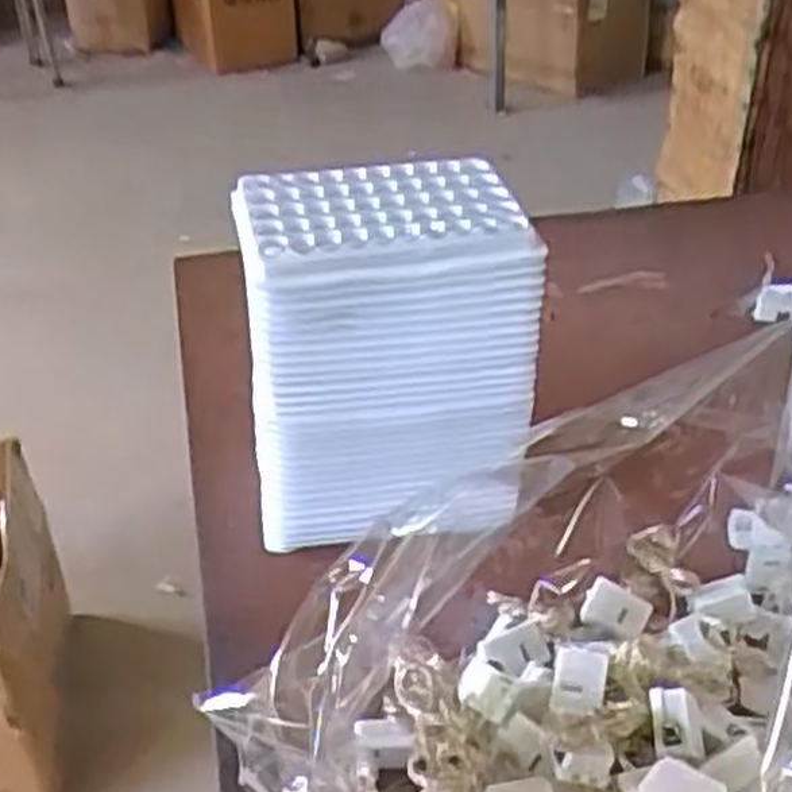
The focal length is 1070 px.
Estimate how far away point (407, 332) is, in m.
0.477
